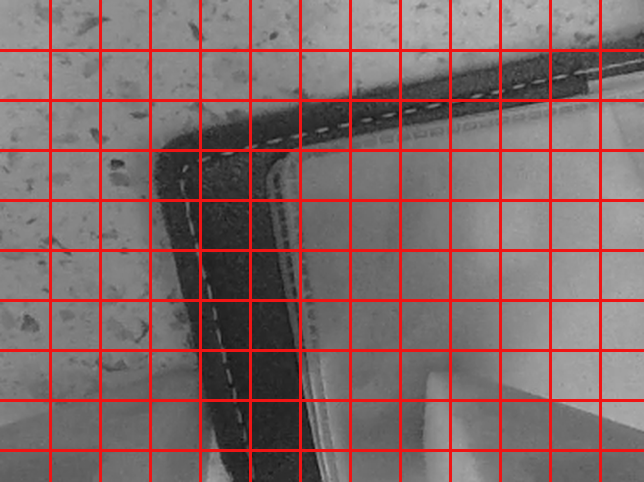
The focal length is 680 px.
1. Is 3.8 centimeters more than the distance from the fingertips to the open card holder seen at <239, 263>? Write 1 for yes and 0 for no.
1
